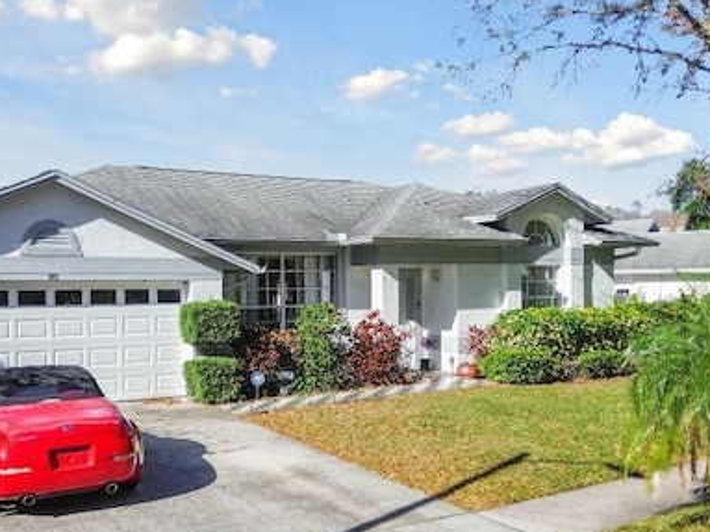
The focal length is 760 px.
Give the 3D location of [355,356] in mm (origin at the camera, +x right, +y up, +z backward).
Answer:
(-4, -2023, -16837)

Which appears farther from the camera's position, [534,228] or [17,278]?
[534,228]

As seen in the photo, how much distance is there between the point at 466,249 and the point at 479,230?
0.56 meters

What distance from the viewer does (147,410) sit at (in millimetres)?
13769

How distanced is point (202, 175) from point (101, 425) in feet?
44.8

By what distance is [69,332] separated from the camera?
14250 mm

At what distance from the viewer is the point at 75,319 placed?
564 inches

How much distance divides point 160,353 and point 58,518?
7711mm

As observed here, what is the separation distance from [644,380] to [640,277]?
3217 cm

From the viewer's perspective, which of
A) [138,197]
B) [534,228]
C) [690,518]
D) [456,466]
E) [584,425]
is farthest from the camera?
[534,228]

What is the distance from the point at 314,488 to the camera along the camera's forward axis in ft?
29.1

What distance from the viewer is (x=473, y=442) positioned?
11222 mm

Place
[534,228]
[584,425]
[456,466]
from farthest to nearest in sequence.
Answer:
[534,228] > [584,425] > [456,466]

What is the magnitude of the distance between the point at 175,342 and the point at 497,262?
28.7 ft

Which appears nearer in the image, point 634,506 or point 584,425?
point 634,506

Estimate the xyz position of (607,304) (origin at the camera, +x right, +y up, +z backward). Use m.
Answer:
(7.28, -1.15, -22.36)

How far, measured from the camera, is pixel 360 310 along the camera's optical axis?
18.5 meters

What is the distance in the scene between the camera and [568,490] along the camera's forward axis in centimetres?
881

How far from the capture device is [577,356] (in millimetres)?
18654

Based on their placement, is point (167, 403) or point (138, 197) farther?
point (138, 197)

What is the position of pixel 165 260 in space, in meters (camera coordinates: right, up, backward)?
(-3.80, 0.11, -15.17)

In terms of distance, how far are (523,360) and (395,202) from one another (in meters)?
5.45

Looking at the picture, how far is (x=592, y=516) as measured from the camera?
7816 mm
